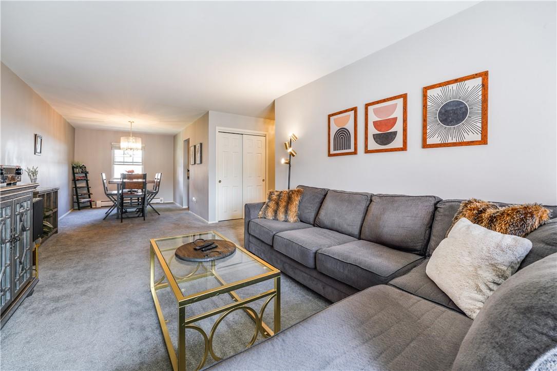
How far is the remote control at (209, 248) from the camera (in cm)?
189.5
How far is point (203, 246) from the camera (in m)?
1.88
